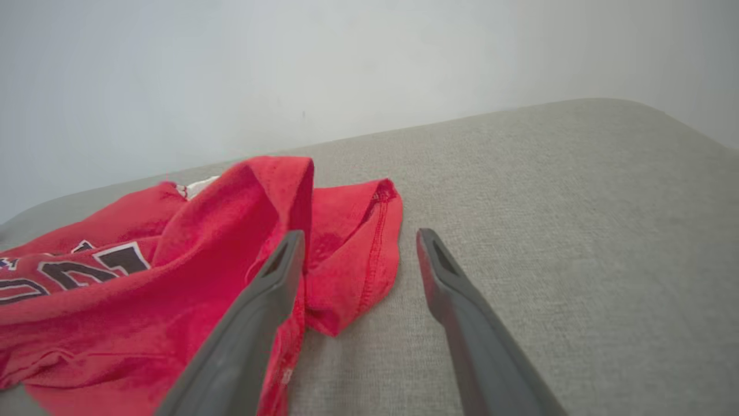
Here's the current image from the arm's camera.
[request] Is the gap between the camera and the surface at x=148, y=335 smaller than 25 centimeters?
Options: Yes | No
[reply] Yes
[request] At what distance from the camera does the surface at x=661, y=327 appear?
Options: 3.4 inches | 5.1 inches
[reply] 5.1 inches
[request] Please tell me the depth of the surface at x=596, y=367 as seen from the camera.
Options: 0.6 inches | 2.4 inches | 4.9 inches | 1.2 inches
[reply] 4.9 inches
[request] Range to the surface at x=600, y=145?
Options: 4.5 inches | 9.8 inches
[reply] 9.8 inches
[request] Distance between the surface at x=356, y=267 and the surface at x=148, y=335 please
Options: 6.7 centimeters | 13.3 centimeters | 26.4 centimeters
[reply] 13.3 centimeters
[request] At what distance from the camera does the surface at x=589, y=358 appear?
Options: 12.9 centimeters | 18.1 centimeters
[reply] 12.9 centimeters
